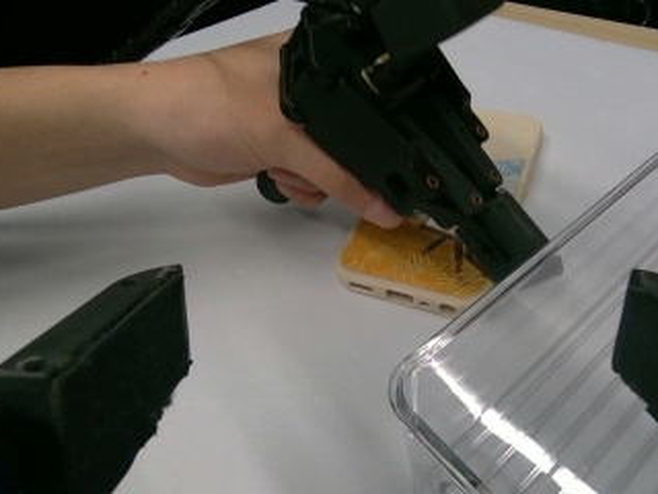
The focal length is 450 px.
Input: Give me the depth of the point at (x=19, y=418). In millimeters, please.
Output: 51
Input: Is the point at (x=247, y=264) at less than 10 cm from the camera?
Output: no
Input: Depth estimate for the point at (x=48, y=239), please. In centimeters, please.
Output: 30.7
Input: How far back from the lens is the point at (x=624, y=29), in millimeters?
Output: 357
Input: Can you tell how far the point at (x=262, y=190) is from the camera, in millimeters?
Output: 252
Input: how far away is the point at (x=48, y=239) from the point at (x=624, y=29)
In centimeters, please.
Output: 47.1
